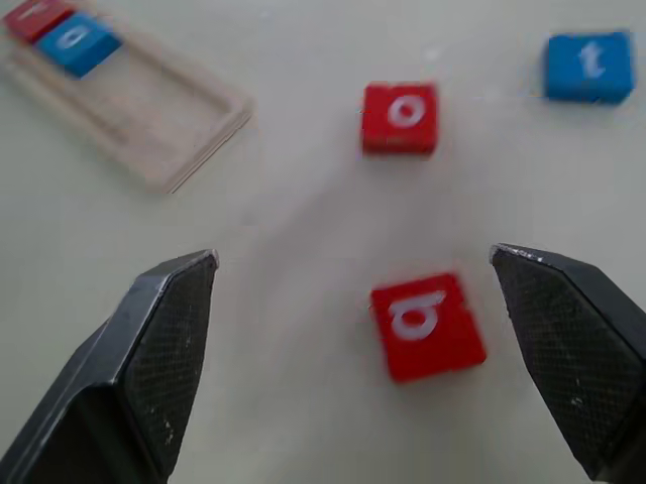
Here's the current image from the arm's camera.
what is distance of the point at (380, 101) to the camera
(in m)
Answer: 0.158 metres
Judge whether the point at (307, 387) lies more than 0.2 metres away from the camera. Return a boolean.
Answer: False
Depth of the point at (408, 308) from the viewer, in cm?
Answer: 12.1 centimetres
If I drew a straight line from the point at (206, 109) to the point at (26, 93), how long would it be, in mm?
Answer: 95 millimetres
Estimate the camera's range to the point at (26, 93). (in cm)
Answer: 19.5 centimetres
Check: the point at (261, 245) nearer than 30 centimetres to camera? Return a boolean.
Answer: True
